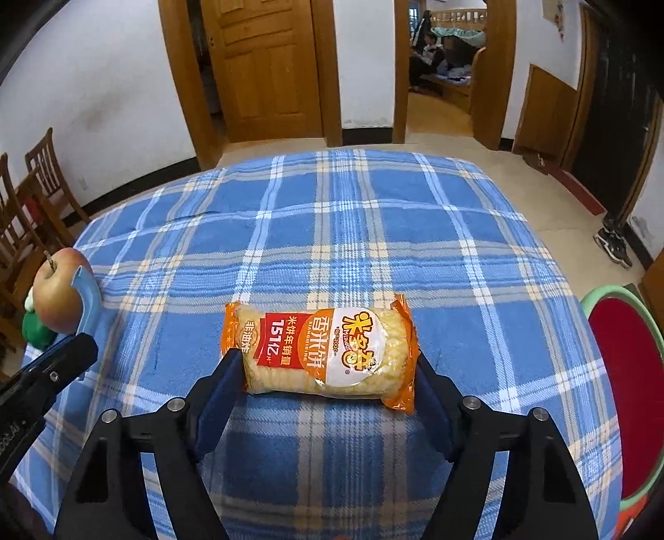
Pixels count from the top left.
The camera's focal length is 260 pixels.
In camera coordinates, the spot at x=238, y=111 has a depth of 154.2 cm.
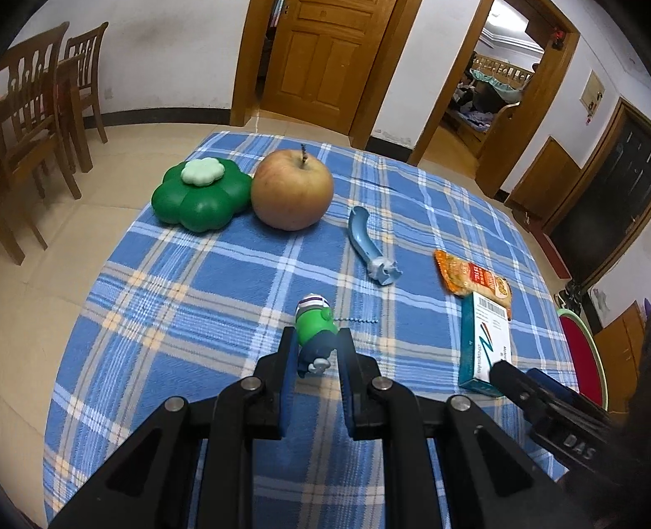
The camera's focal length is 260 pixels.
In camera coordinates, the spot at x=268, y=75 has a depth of 158.9 cm.
